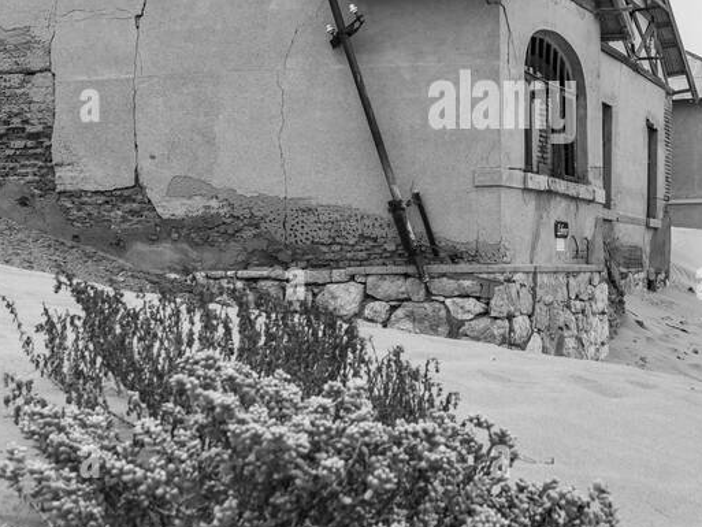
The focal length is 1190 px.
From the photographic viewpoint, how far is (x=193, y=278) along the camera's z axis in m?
6.51

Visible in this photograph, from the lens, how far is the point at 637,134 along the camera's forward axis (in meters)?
18.1

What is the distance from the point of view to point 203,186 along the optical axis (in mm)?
12491

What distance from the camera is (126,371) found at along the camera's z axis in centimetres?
477

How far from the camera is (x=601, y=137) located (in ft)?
49.9

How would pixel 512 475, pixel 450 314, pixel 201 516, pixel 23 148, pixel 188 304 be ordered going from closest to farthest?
pixel 201 516
pixel 512 475
pixel 188 304
pixel 450 314
pixel 23 148

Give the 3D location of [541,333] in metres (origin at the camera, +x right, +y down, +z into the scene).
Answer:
(1.87, 0.69, 11.67)

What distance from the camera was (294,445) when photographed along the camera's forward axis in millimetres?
3122

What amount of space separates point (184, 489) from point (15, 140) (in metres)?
11.0

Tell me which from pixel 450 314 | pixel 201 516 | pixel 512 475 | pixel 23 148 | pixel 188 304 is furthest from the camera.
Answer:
pixel 23 148

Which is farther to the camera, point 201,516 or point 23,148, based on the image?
point 23,148

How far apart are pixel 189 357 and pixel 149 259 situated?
8354 mm

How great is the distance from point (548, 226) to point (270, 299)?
23.1 ft

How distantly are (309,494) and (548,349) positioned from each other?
347 inches

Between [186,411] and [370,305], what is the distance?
7.81m

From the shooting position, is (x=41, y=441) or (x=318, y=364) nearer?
(x=41, y=441)

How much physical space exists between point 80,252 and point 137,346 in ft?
26.0

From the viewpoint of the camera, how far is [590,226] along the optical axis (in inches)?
560

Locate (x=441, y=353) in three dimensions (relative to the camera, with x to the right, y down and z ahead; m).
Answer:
(0.57, 0.56, 7.51)

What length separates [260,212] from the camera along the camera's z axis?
12.2 metres

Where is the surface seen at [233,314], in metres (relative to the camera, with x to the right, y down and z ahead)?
(-0.78, 0.33, 8.28)

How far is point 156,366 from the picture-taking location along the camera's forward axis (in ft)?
14.9

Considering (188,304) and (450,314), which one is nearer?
(188,304)
